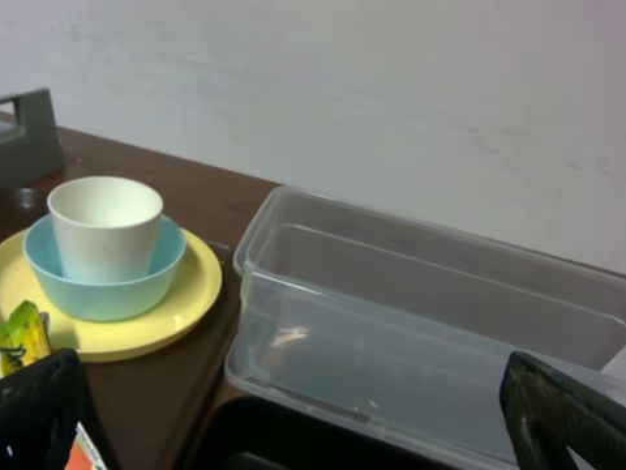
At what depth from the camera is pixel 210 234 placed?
463mm

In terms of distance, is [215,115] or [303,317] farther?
[215,115]

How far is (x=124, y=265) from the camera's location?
295 mm

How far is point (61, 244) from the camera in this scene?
28.2 cm

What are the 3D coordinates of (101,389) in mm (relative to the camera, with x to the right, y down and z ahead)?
(-137, 100, 265)

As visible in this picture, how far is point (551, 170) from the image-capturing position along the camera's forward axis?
1.860 ft

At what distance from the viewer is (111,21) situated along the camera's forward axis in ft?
1.819

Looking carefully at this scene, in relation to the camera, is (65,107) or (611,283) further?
(65,107)

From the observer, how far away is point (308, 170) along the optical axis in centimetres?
61.0

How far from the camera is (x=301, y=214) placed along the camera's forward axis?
35.8 centimetres

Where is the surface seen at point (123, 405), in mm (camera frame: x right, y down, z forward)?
(-120, 107, 259)

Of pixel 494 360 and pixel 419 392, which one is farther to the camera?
pixel 419 392

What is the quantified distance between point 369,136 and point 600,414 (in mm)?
534

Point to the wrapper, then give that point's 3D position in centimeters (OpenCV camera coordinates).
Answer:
(17,336), at (-17.9, 6.1, 24.4)

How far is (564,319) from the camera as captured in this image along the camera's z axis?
369 mm

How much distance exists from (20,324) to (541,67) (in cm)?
58.2

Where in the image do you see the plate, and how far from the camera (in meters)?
(187,294), 0.358 meters

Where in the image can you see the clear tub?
(434, 325)

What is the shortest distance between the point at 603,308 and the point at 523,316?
59 mm

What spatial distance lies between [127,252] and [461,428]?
0.851 ft
